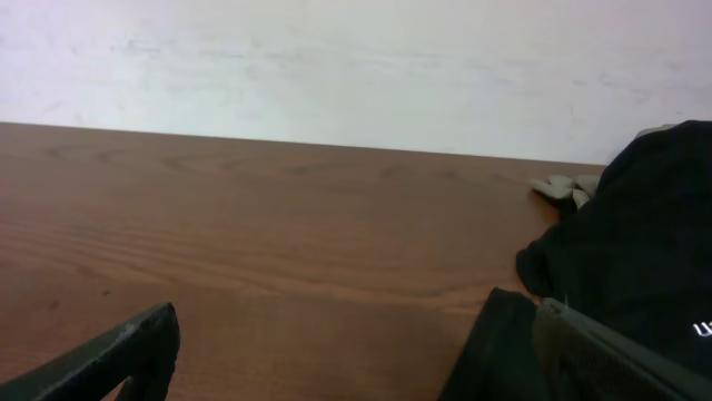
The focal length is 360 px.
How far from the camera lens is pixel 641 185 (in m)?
0.308

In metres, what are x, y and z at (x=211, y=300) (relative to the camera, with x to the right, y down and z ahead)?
(-0.123, 0.088, 0.314)

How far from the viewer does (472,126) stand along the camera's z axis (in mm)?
567

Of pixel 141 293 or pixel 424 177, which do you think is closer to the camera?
pixel 141 293

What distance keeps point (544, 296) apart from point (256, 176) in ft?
1.247

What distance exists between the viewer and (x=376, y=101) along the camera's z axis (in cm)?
56.4

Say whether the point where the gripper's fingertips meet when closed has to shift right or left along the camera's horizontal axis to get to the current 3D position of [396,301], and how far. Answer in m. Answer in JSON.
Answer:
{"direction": "right", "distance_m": 0.039}

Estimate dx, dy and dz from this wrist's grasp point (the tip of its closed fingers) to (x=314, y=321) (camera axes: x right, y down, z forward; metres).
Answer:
(-0.032, 0.067, 0.205)

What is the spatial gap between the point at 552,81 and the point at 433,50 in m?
0.179

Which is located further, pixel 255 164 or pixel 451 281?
pixel 255 164

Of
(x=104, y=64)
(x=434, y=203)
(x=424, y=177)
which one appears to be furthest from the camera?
(x=104, y=64)

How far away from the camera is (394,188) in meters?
0.491

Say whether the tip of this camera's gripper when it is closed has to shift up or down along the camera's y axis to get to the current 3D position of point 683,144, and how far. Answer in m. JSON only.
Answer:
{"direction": "up", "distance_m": 0.081}

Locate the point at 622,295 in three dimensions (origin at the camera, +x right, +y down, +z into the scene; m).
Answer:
(0.199, 0.071, 0.264)

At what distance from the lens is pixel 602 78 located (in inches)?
20.07

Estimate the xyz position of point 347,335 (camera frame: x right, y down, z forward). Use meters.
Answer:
(-0.004, 0.109, 0.288)

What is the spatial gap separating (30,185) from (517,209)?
633 mm

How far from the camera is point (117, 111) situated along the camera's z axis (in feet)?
2.053

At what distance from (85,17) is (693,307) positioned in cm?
78.7

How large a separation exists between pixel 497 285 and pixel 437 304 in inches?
2.64

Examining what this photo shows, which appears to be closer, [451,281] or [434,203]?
[451,281]

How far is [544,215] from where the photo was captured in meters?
0.450

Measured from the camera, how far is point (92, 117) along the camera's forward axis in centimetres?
63.7

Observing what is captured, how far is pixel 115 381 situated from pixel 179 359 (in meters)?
0.225

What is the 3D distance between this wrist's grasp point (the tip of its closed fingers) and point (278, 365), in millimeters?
198

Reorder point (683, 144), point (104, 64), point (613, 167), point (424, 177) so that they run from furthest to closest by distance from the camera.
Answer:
point (104, 64) → point (424, 177) → point (613, 167) → point (683, 144)

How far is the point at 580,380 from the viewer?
0.263 feet
